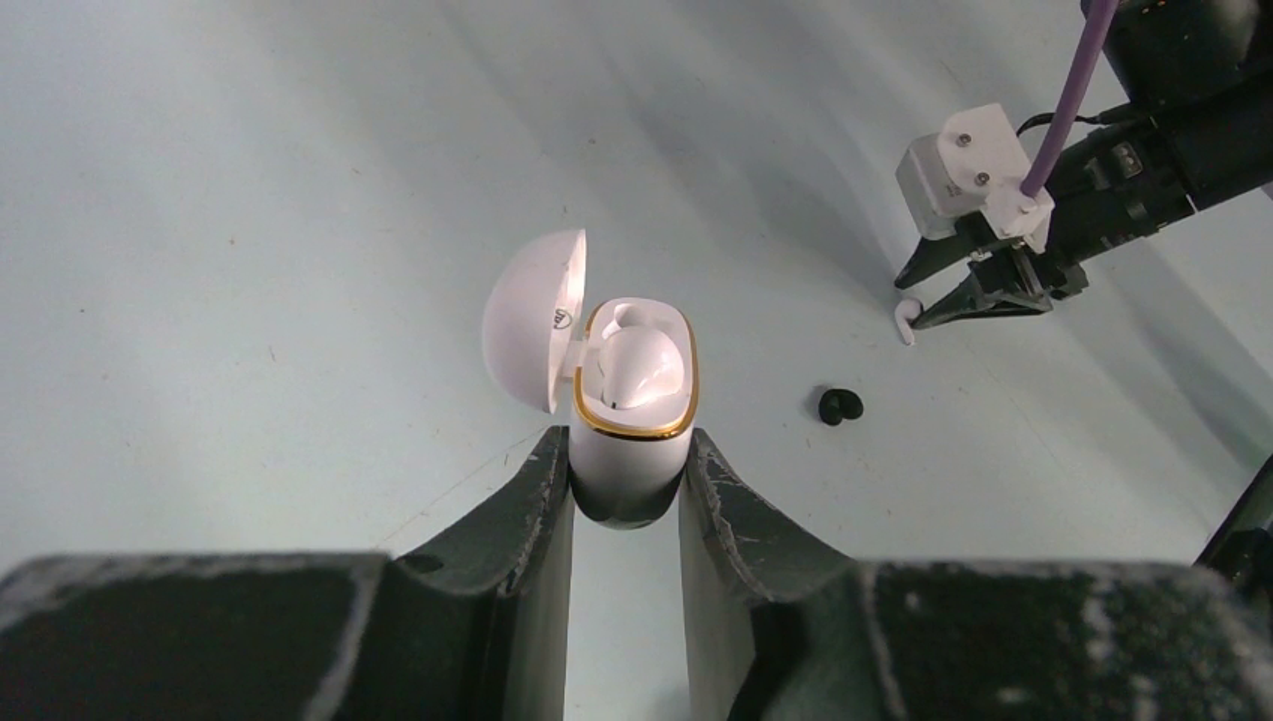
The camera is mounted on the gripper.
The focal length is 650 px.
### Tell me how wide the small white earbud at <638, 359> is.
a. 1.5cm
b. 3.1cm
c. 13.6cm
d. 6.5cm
a

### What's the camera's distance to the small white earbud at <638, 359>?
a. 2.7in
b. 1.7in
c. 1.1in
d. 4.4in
d

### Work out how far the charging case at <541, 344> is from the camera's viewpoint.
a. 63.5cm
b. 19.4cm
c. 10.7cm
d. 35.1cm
c

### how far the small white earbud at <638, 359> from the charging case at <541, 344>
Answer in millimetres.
17mm

